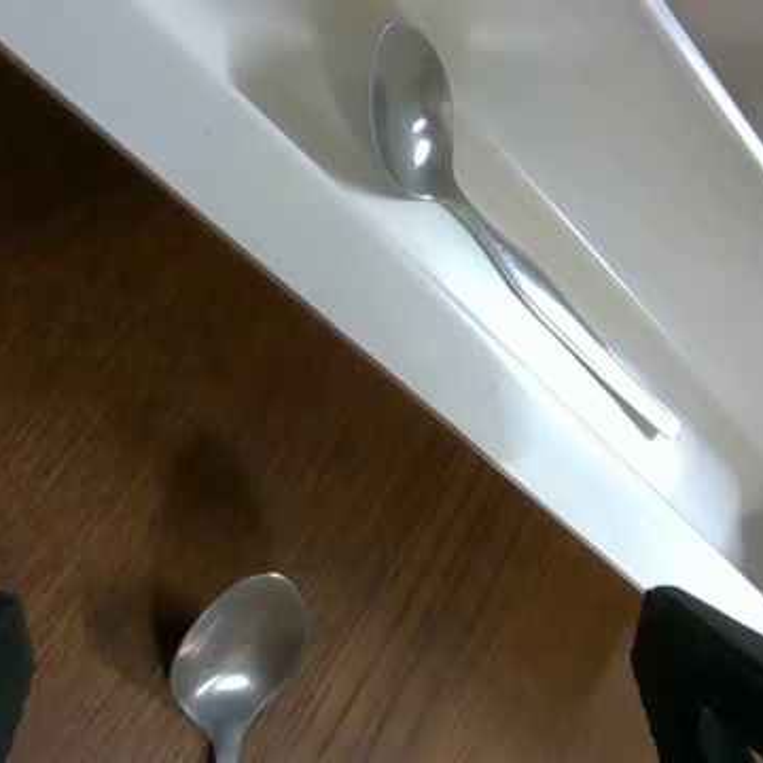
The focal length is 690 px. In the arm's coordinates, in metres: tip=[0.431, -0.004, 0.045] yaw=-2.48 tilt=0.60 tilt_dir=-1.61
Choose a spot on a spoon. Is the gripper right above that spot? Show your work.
Spoon: pixel (242, 645)
Where the gripper would land: (225, 536)
Error right in the picture ≈ 0.003 m
Error up in the picture ≈ -0.022 m
Picture right, in the arm's axes = (cos(yaw), sin(yaw)) = (cos(-2.48), sin(-2.48)) = (-0.789, -0.614)
Picture up, in the arm's axes = (-sin(yaw), cos(yaw)) = (0.614, -0.789)
Move = error right × picture right + error up × picture up = 0.003 × (-0.789, -0.614) + (-0.022) × (0.614, -0.789) = (-0.016, 0.016) m
New position = tip + move = (0.431, -0.004) + (-0.016, 0.016) = (0.415, 0.012) m
Distance to move = √((-0.016)² + 0.016²) = 0.023 m
Lined up (within 0.02 m)? 0.023 ≥ 0.02, so no
